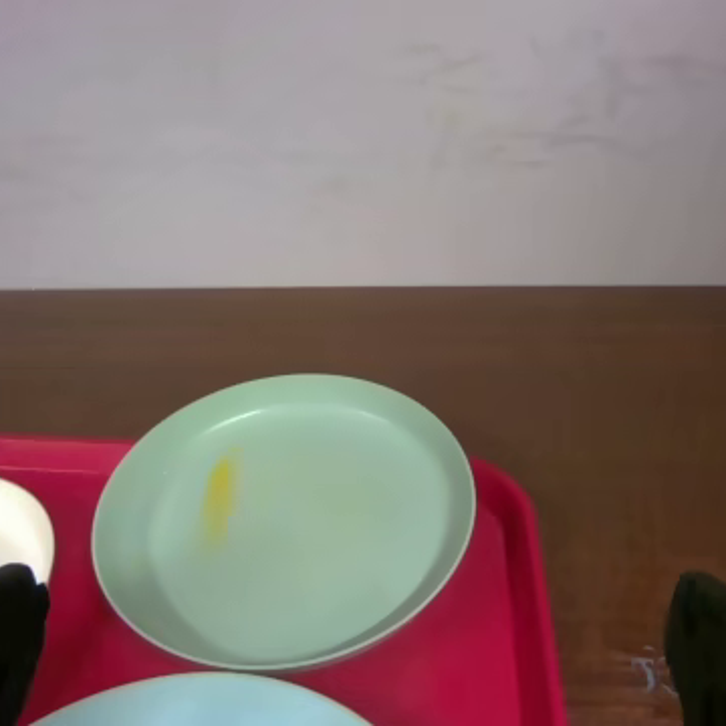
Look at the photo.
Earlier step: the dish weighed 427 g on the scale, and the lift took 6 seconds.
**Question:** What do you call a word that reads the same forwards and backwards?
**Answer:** A word that reads the same in both directions is called a palindrome.

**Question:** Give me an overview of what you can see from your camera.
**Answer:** A red tray sits on a dark brown wooden surface, with a pale green plate that has a yellow smear on it. Part of a light-coloured plate or dish shows at the bottom edge and part of a white round item shows at the left. Behind the surface is a plain pale wall, and dark gripper parts show at the left and right edges.

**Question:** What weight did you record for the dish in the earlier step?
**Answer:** The dish weighed 427 g.

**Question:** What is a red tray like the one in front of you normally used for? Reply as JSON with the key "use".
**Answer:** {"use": "carrying or holding dishes and food"}

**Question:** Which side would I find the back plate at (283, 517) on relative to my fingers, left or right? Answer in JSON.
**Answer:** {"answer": "left"}

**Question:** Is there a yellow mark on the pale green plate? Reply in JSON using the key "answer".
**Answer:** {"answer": "yes"}

